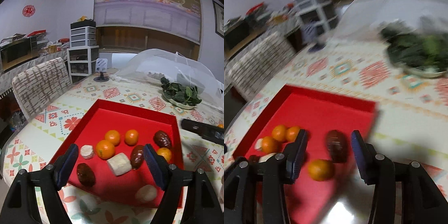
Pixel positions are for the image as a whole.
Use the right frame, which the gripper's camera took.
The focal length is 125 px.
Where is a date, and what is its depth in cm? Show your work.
Location: (337, 146)
Opposite edges: (325, 147), (348, 146)
Size in pixels = sqrt((348 - 325)**2 + (147 - 146)**2) = 23 px
Physical size ~ 3.2 cm
Depth = focal length * physical size / size in pixels = 125 * 3.2 / 23 = 17.4 cm
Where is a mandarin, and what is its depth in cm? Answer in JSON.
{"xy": [320, 169], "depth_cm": 14.3}
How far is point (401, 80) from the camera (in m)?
0.232
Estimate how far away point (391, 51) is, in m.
0.257
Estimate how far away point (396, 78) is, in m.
0.240
